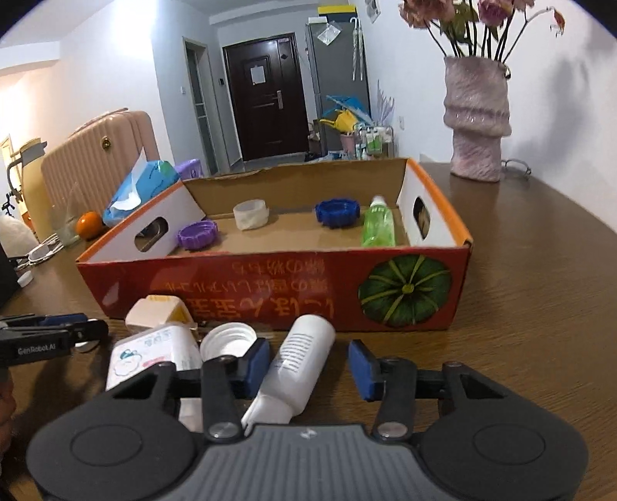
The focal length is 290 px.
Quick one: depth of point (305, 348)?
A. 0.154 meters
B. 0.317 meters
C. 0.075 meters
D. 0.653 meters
A
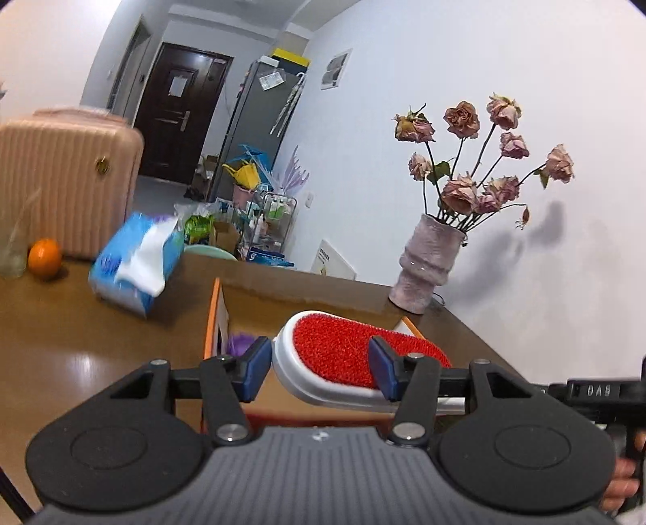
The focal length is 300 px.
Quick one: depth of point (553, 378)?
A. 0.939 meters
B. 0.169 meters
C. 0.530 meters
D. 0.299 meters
C
